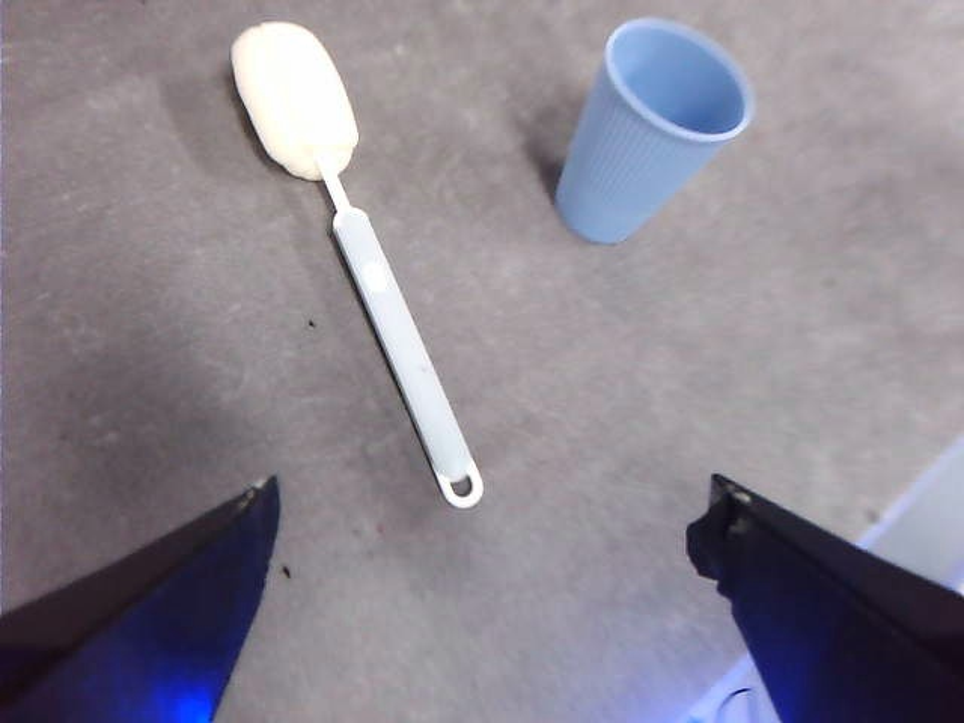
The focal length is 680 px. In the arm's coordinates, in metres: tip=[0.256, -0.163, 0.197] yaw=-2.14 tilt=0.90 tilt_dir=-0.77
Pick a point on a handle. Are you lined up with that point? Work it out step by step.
Handle: pixel (399, 338)
Where the gripper would land if it went straight down: (387, 639)
Offset right in the image ≈ -0.005 m
Offset up in the image ≈ 0.137 m
Image right, in the arm's axes = (cos(yaw), sin(yaw)) = (cos(-2.14), sin(-2.14)) = (-0.539, -0.842)
Image up, in the arm's axes = (-sin(yaw), cos(yaw)) = (0.842, -0.539)
Move = offset right × image right + offset up × image up = -0.005 × (-0.539, -0.842) + 0.137 × (0.842, -0.539) = (0.118, -0.070) m
Goal = tip + move = (0.256, -0.163) + (0.118, -0.070) = (0.374, -0.233) m
Distance to move = √(0.118² + (-0.070)²) = 0.137 m
Lined up (within 0.02 m)? 0.137 ≥ 0.02, so no
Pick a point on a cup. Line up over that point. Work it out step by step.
Cup: pixel (671, 98)
Where the gripper would land if it went straight down: (387, 639)
Offset right in the image ≈ 0.135 m
Offset up in the image ≈ 0.285 m
Image right, in the arm's axes = (cos(yaw), sin(yaw)) = (cos(-2.14), sin(-2.14)) = (-0.539, -0.842)
Image up, in the arm's axes = (-sin(yaw), cos(yaw)) = (0.842, -0.539)
Move = offset right × image right + offset up × image up = 0.135 × (-0.539, -0.842) + 0.285 × (0.842, -0.539) = (0.167, -0.267) m
Goal = tip + move = (0.256, -0.163) + (0.167, -0.267) = (0.423, -0.430) m
Distance to move = √(0.167² + (-0.267)²) = 0.315 m
Lined up to begin with (within 0.02 m)? 0.315 ≥ 0.02, so no
